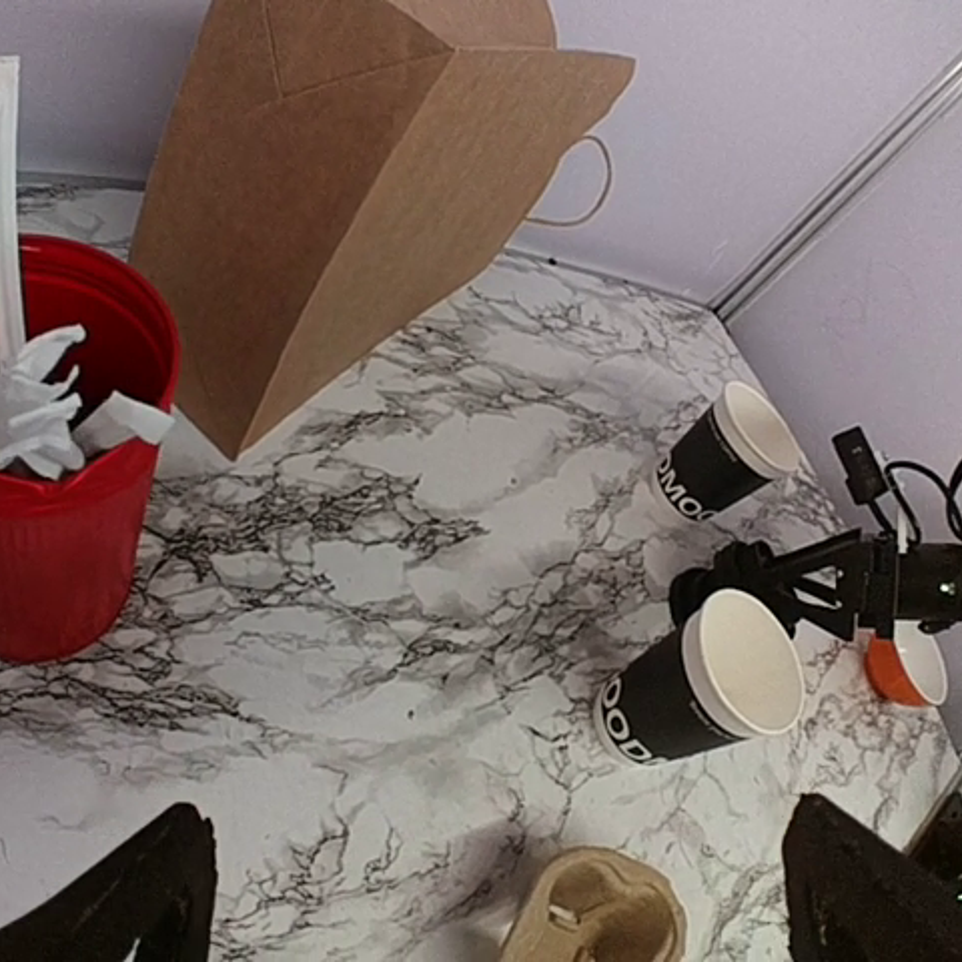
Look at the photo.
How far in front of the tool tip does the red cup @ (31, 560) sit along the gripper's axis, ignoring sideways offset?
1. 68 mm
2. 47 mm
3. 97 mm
3. 97 mm
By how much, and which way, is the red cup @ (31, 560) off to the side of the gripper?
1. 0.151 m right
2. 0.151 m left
2. 0.151 m left
